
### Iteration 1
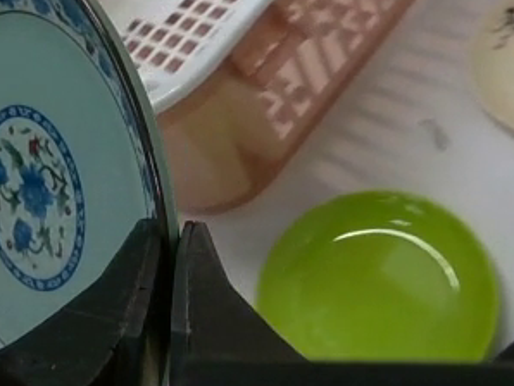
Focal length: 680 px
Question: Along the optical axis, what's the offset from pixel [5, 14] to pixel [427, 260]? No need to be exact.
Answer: Relative to the camera, pixel [427, 260] is deeper than pixel [5, 14] by 10 in.

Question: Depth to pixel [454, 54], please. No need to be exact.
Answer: From where the picture was taken, pixel [454, 54] is about 21 in away.

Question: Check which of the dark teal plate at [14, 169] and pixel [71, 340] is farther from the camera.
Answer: Of the two, the dark teal plate at [14, 169] and pixel [71, 340], the farther is the dark teal plate at [14, 169].


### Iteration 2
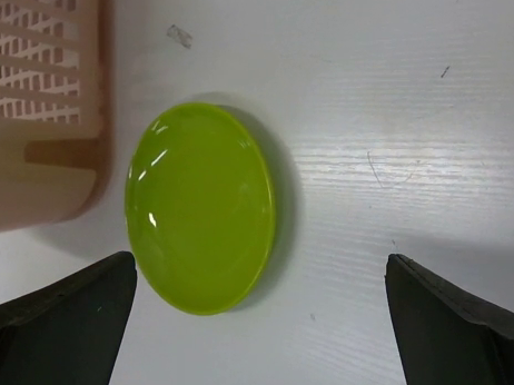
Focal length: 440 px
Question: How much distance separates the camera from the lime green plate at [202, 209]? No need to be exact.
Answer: Along the camera's viewing axis, the lime green plate at [202, 209] is 13 in out.

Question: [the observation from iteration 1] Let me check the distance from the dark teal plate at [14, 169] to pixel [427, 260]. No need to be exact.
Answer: A straight line from the dark teal plate at [14, 169] to pixel [427, 260] would be 12 in long.


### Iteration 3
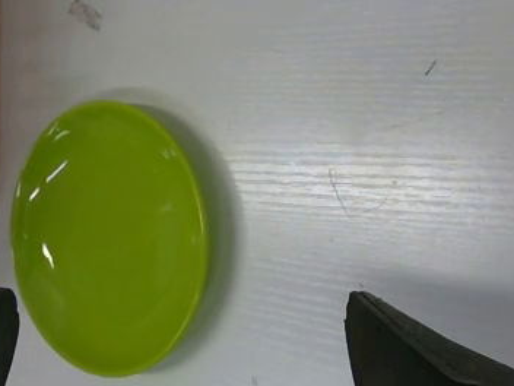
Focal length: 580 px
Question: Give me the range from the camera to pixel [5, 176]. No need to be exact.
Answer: The image puts pixel [5, 176] at a depth of 15 in.

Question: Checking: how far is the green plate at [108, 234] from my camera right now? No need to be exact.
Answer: The range from the camera to the green plate at [108, 234] is 12 in.

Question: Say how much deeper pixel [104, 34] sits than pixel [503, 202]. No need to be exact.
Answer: From the viewpoint, pixel [104, 34] is farther than pixel [503, 202] by approximately 4 in.

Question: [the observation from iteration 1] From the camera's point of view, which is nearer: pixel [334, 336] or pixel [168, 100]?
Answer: Of pixel [334, 336] and pixel [168, 100], the shallower in depth is pixel [168, 100].

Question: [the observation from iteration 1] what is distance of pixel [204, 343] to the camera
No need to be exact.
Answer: The distance between the lens and pixel [204, 343] is 3 in.

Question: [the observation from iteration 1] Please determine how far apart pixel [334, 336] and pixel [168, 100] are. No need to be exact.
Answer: Straight-line distance, pixel [334, 336] to pixel [168, 100]: 7 in.

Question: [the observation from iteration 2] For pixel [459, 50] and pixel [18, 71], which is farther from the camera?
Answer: Comparing pixel [459, 50] with pixel [18, 71], the object at greater depth is pixel [18, 71].

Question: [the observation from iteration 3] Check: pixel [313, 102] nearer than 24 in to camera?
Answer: Yep.

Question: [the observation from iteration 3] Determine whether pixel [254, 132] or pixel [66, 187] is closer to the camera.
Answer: Comparing pixel [254, 132] with pixel [66, 187], the nearer to the camera is pixel [254, 132].

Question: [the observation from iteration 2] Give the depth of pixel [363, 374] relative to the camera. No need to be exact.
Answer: Pixel [363, 374] is at a depth of 10 in.

